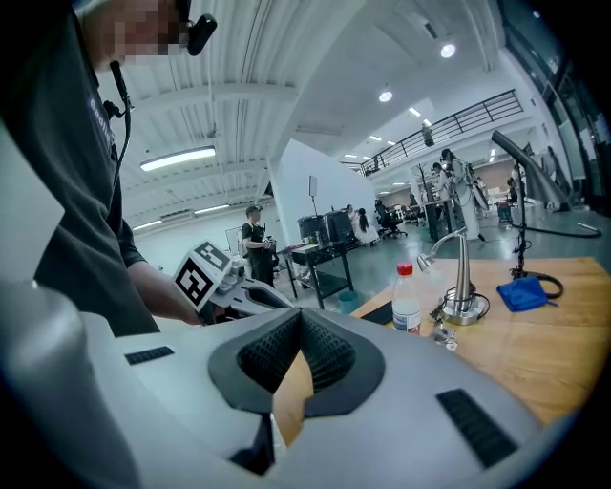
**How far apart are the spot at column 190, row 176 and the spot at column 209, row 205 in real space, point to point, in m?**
In the real scene, the spot at column 190, row 176 and the spot at column 209, row 205 are separated by 1.59 m, point to point.

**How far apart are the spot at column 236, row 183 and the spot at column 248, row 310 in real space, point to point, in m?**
In the real scene, the spot at column 236, row 183 and the spot at column 248, row 310 are separated by 4.55 m, point to point.

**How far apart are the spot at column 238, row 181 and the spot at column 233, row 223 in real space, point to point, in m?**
In the real scene, the spot at column 238, row 181 and the spot at column 233, row 223 are separated by 1.33 m, point to point.

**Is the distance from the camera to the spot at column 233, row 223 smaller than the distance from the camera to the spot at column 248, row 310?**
No.

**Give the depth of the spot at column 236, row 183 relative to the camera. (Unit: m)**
By my estimate, the spot at column 236, row 183 is 3.87 m from the camera.

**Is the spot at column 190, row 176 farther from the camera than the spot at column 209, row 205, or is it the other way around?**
Of the spot at column 190, row 176 and the spot at column 209, row 205, the camera is farther from the spot at column 209, row 205.

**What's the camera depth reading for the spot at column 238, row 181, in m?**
From where the picture was taken, the spot at column 238, row 181 is about 3.77 m away.

